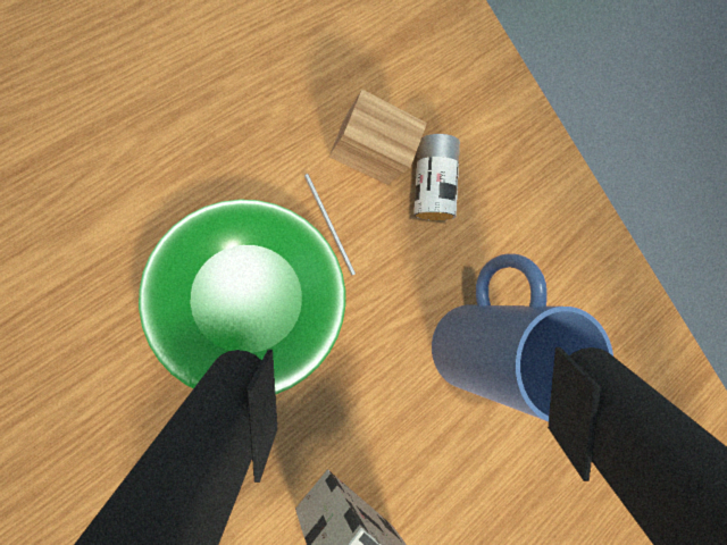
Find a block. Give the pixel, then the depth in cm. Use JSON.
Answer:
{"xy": [377, 139], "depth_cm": 31.5}

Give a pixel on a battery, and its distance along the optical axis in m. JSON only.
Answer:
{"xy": [436, 177], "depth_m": 0.346}

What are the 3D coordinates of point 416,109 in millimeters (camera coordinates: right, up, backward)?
(44, 136, -379)

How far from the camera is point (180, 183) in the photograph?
0.32 metres

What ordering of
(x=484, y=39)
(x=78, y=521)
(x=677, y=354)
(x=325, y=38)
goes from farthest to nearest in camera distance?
(x=677, y=354)
(x=484, y=39)
(x=325, y=38)
(x=78, y=521)

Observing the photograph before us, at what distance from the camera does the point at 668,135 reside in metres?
1.30

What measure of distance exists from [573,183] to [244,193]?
0.29 meters

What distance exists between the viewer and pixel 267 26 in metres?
0.35

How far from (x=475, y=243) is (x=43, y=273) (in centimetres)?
31.8

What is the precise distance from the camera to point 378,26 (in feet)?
1.23

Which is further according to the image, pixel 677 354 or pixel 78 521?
pixel 677 354

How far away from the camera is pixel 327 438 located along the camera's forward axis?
342 millimetres

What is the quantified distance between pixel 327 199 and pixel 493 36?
216 mm

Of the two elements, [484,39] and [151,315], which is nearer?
[151,315]

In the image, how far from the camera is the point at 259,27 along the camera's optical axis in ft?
1.14

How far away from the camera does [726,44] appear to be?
139.3 cm

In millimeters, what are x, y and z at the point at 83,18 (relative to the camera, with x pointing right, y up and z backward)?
(-192, 174, -313)

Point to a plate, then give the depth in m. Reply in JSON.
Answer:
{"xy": [242, 291], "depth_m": 0.328}

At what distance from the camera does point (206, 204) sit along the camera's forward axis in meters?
0.33

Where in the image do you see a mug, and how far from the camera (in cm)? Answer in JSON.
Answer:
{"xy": [499, 336], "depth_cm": 28.4}

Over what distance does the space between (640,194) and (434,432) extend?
119.4 centimetres
